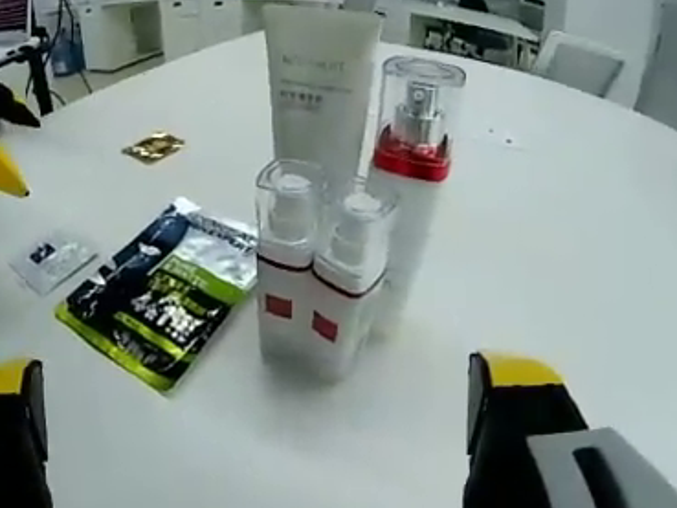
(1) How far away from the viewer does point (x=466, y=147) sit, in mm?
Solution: 492 mm
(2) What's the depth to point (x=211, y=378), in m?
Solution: 0.218 m
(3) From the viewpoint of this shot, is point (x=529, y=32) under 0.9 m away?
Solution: No
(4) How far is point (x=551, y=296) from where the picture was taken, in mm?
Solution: 297 mm
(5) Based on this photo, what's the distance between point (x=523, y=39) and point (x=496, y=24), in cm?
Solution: 32.6 cm
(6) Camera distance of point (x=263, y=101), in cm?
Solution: 56.2 cm
